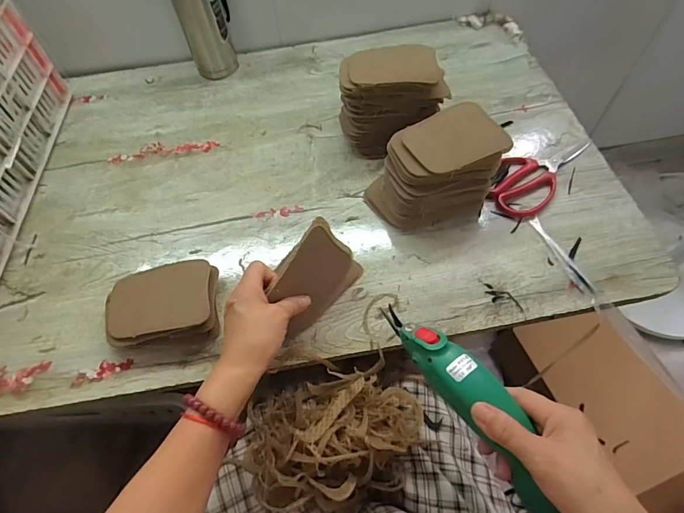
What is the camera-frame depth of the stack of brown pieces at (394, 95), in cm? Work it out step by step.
Opposite edges: (381, 47), (381, 158)
Actual size parallel to the image plane ≈ 16.2 cm
Size in pixels = 158 - 47 = 111 px
Focal length ≈ 400 px
Distance = focal length · actual size / size in pixels = 400 · 16.2 / 111 = 58.4 cm
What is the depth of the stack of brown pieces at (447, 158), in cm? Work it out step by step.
Opposite edges: (472, 102), (406, 231)
Actual size parallel to the image plane ≈ 18.7 cm
Size in pixels = √((472 - 406)² + (231 - 102)²) = 145 px
Distance = focal length · actual size / size in pixels = 400 · 18.7 / 145 = 51.6 cm
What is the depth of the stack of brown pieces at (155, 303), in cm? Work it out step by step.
Opposite edges: (104, 311), (215, 296)
Actual size parallel to the image plane ≈ 13.0 cm
Size in pixels = √((215 - 104)² + (311 - 296)²) = 112 px
Distance = focal length · actual size / size in pixels = 400 · 13.0 / 112 = 46.4 cm
